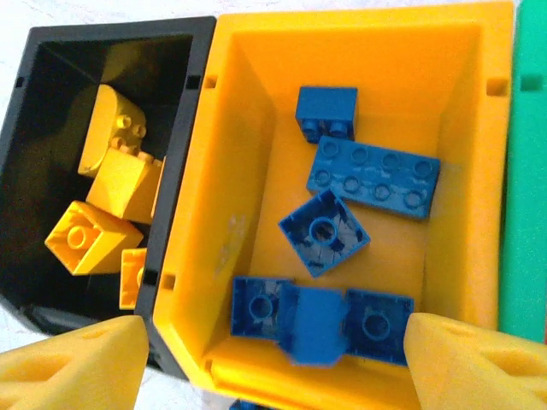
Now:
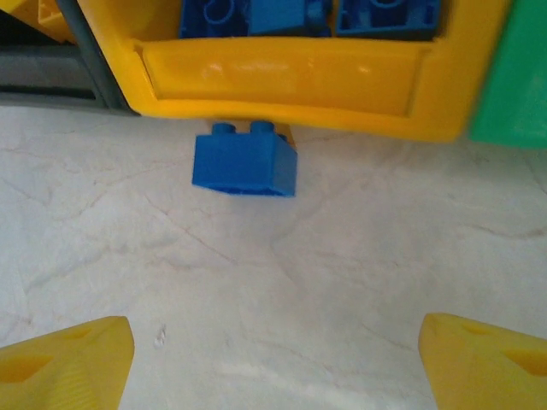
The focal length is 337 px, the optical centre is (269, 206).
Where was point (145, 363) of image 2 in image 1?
out of view
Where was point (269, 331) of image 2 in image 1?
out of view
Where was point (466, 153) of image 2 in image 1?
hidden
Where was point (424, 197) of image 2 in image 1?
out of view
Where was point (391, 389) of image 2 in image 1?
out of view
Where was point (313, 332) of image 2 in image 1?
out of view
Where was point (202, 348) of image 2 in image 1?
out of view
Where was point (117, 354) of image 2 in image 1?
on the gripper
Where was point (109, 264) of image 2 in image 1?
out of view
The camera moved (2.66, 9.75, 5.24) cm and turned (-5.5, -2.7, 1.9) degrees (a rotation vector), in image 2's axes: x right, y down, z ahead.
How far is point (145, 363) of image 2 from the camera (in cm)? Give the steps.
In image 1: out of view, so can't triangulate
Depth ≈ 16.1 cm
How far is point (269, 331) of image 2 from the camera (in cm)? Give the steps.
In image 1: out of view, so can't triangulate
Depth ≈ 14.2 cm
